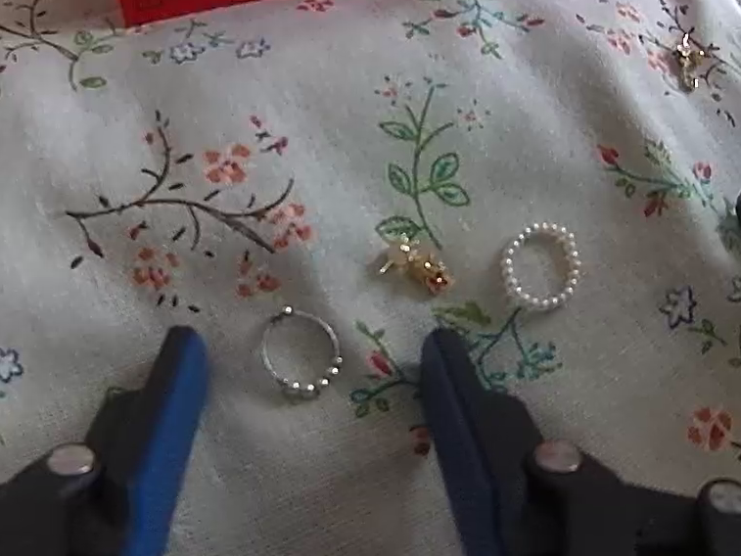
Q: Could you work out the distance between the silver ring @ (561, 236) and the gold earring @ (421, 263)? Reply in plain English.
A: Straight line: 0.035 m.
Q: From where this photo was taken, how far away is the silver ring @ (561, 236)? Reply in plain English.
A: Approximately 0.131 m.
